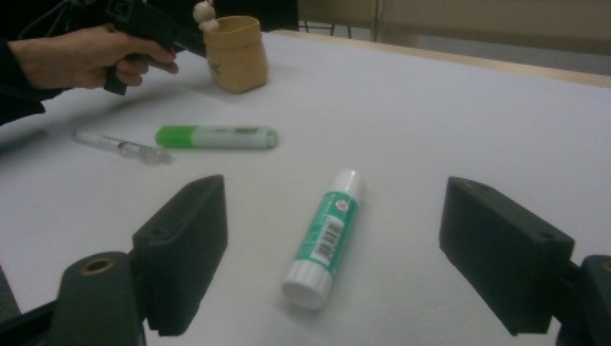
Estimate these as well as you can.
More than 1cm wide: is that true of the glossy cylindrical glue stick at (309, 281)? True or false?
True
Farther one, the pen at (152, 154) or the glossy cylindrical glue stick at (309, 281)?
The pen
